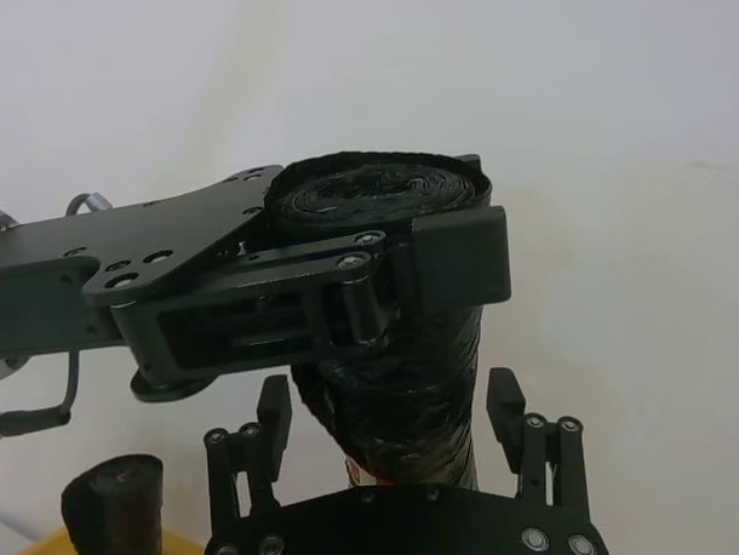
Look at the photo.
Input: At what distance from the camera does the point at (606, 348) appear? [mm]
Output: 240 millimetres
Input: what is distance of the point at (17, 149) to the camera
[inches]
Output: 15.5 inches
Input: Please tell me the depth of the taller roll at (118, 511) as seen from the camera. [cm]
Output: 28.5 centimetres
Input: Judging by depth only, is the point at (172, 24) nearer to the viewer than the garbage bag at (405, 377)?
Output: no
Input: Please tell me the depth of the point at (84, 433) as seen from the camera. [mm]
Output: 420 millimetres
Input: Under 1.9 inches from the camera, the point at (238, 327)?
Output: no
